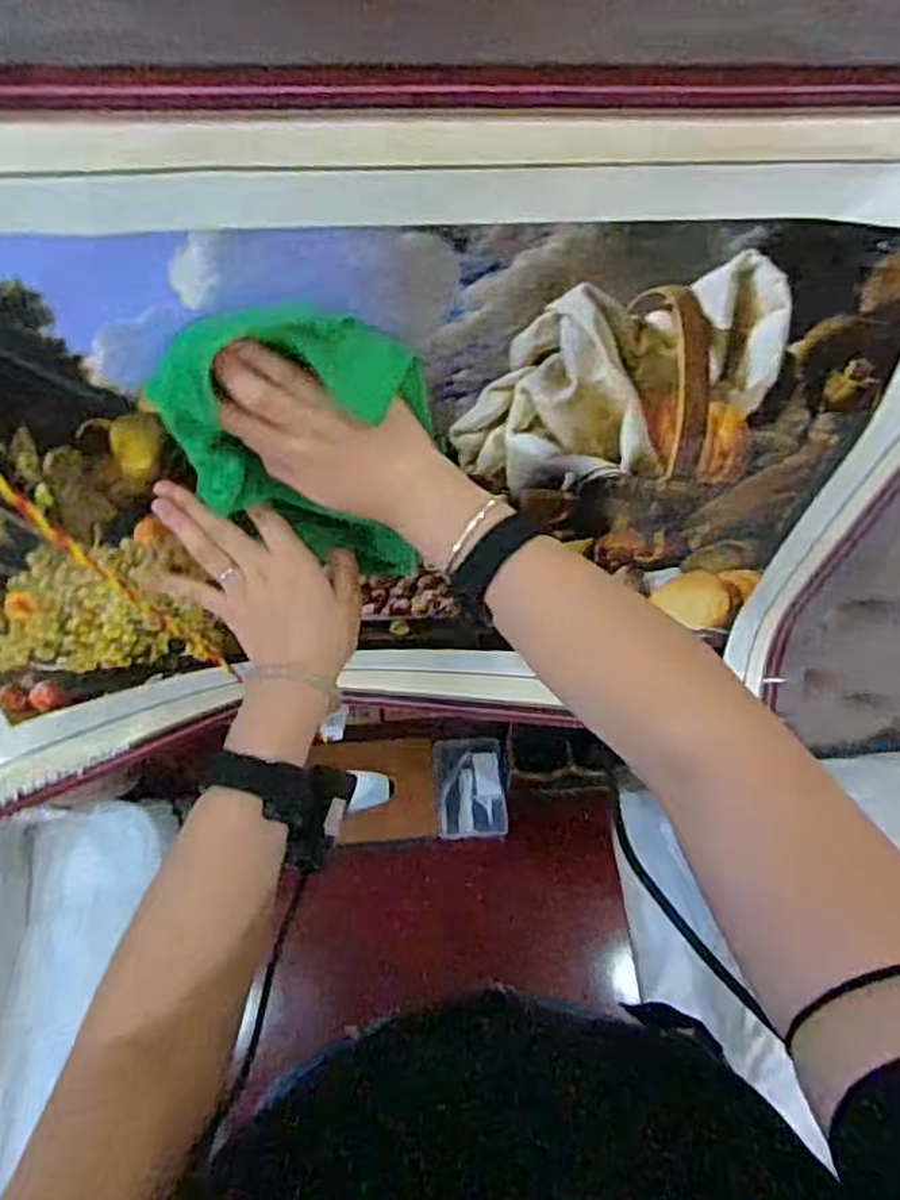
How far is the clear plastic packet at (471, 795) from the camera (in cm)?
105.1
